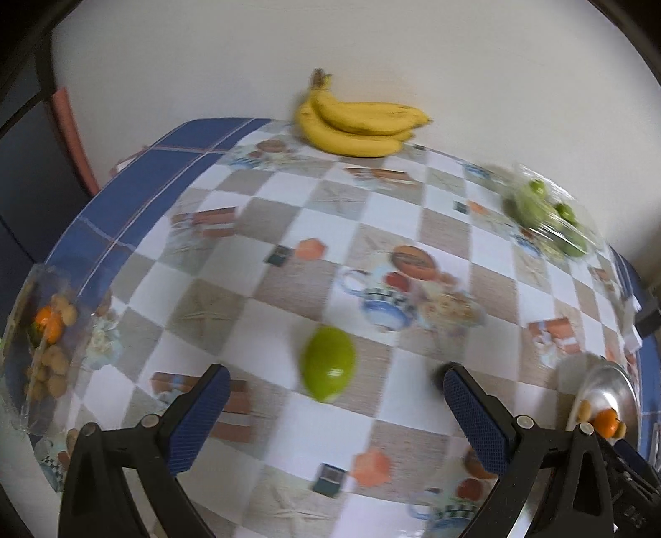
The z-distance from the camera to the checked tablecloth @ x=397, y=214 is 29 centimeters.
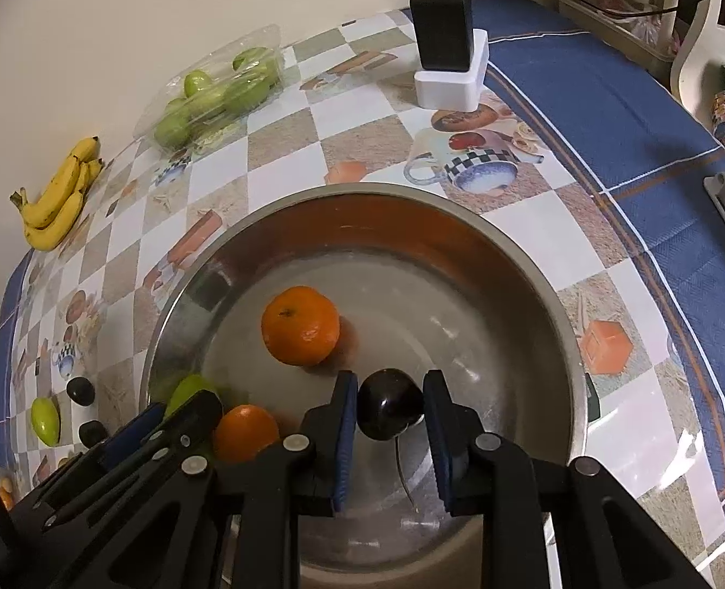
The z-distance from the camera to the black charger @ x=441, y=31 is 17 centimeters.
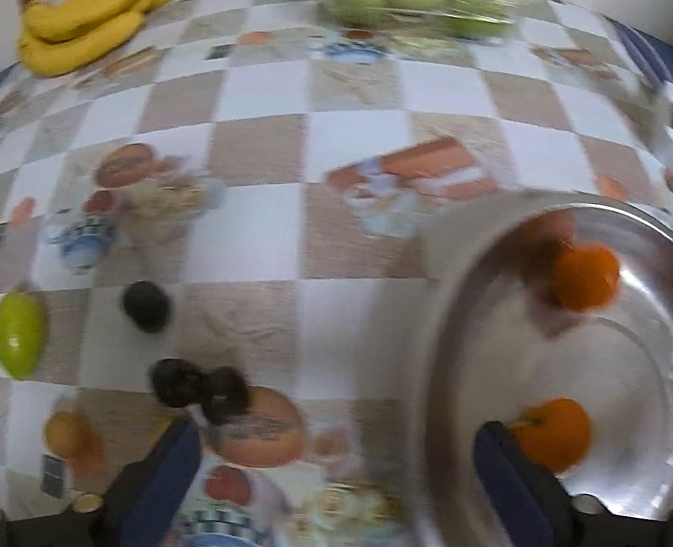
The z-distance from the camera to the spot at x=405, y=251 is 21 centimeters.
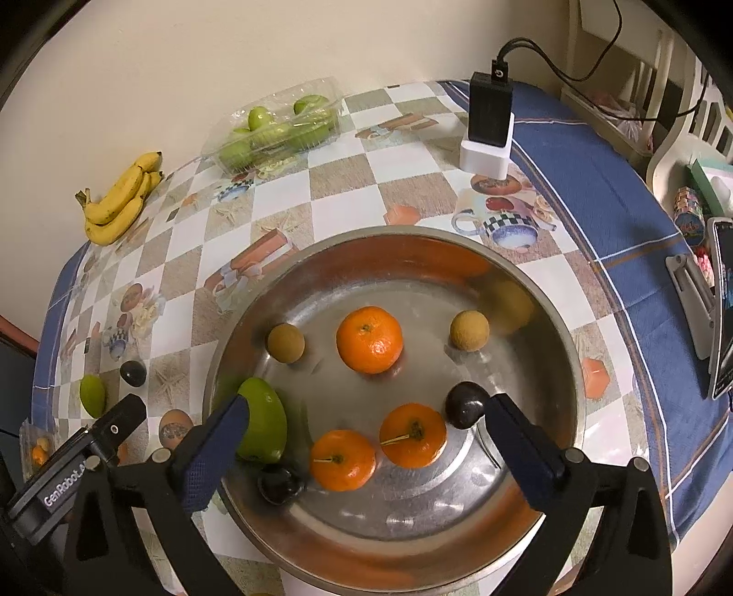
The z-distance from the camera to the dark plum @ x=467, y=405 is 14 centimeters.
